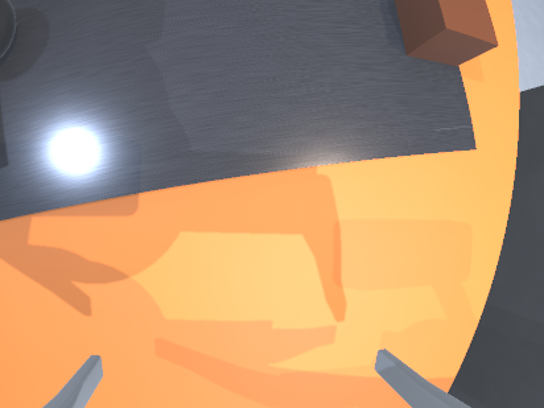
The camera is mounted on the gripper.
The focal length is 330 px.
Depth reading at pixel (x=172, y=73)? 13.3 cm
What distance is pixel (x=358, y=235) from the camera at? 15.2 cm
Pixel (x=70, y=155) is how far from the camera? 12.6 cm
How far does the camera sit from pixel (x=378, y=66)? 14.9 cm
From where this photo was taken, how far away is pixel (x=0, y=147)? 11.9 cm
Which one is closer to the lens, pixel (x=273, y=379) or pixel (x=57, y=104), in this image? Pixel (x=57, y=104)
